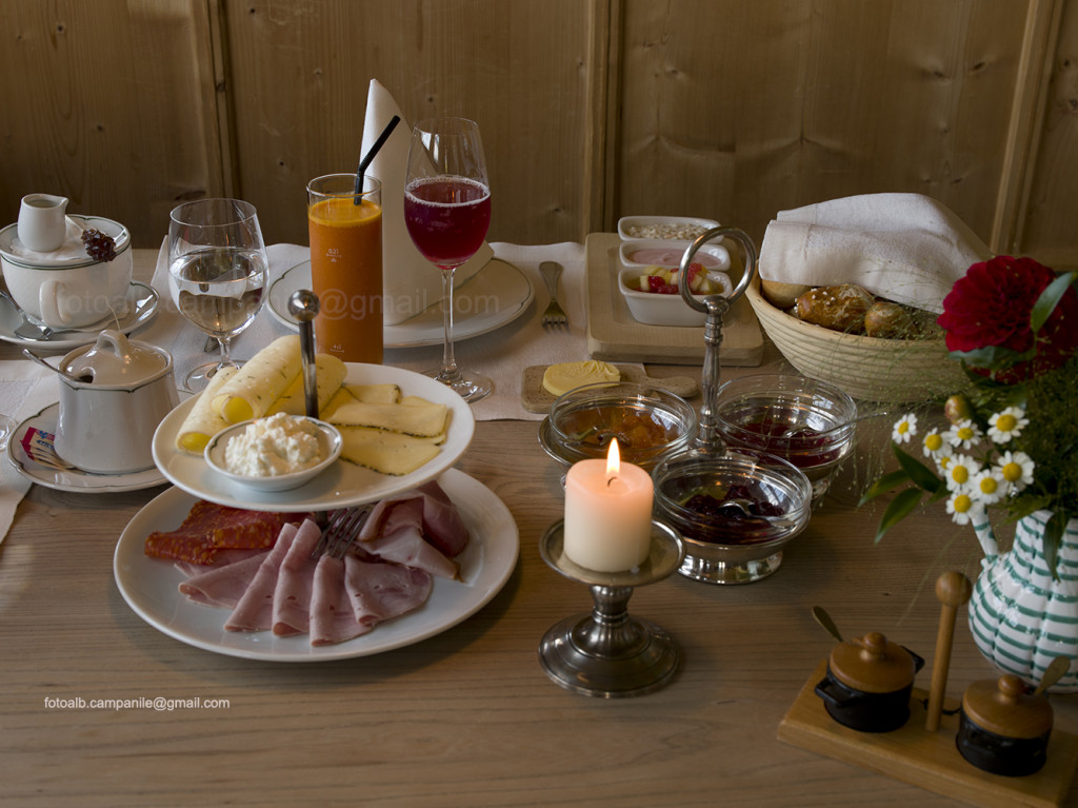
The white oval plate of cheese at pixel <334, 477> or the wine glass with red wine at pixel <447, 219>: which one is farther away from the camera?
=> The wine glass with red wine
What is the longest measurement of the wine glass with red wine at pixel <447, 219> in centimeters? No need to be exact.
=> 23 centimetres
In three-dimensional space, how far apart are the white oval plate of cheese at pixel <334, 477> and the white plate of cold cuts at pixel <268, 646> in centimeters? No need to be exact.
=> 11 centimetres
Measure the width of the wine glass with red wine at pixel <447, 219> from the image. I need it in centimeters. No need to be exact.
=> 7 centimetres
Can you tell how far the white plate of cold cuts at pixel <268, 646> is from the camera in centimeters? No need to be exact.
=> 97 centimetres
